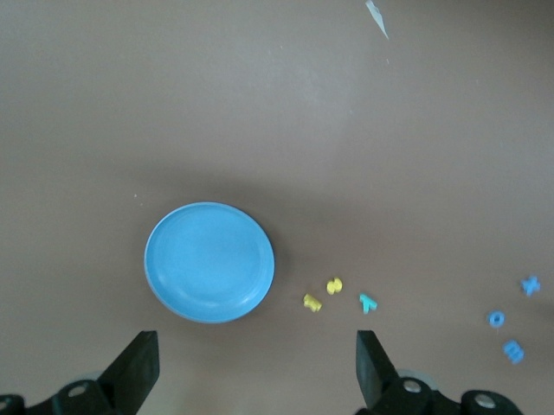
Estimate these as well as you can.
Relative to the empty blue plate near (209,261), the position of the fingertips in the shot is lower.
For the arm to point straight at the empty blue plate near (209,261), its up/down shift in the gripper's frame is 50 millimeters down.
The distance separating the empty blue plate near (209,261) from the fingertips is 384 millimeters.
